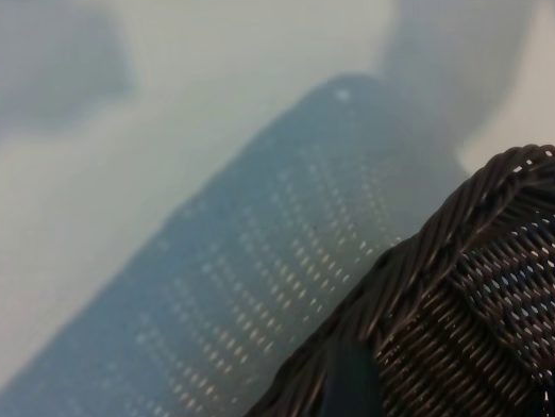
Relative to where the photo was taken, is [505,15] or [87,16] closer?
[87,16]

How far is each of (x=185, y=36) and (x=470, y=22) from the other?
0.423 ft

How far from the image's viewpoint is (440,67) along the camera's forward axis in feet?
0.760

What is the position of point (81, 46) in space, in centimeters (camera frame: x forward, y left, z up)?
(17.4, 6.3, 5.2)

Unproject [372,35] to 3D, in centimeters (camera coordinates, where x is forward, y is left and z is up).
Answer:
(21.6, -3.8, 6.8)

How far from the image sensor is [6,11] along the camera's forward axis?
0.545ft

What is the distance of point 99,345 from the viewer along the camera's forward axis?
181 mm

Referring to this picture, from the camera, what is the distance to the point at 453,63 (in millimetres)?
234

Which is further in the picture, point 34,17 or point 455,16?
point 455,16

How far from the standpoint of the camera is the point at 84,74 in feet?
0.575

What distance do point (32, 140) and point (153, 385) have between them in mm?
90

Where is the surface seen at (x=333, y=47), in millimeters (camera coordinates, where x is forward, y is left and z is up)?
(208, -21, 61)

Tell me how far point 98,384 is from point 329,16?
0.154 m

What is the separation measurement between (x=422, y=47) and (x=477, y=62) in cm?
3.0

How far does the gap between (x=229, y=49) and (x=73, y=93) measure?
0.054 meters

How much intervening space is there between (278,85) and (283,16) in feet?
0.083

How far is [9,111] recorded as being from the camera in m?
0.168

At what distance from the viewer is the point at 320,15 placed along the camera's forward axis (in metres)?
0.205

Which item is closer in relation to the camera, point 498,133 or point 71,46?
point 71,46

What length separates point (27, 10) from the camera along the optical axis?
0.168m

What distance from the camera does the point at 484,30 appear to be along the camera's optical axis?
0.241 meters
